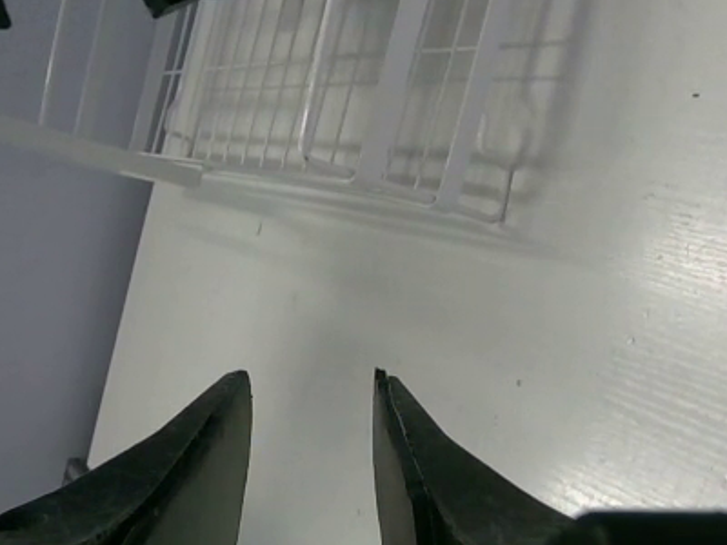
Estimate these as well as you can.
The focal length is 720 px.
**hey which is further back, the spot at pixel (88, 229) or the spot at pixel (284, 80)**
The spot at pixel (88, 229)

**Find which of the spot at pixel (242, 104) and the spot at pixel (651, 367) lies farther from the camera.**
The spot at pixel (242, 104)

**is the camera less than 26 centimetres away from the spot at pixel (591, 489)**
No

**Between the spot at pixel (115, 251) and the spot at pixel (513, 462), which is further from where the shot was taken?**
The spot at pixel (115, 251)

